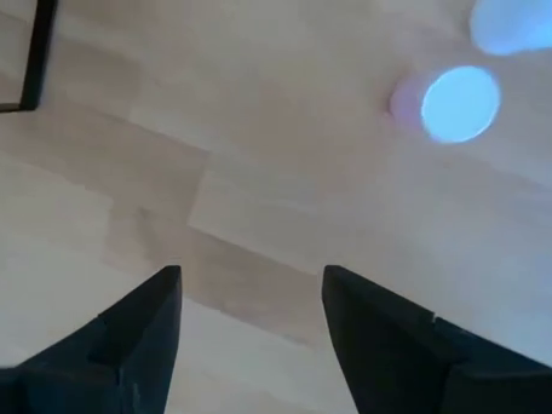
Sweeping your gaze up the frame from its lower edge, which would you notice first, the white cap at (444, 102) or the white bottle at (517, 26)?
The white cap.
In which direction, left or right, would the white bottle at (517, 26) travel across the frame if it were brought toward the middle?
Left.
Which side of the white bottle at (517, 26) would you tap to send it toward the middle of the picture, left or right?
Right.
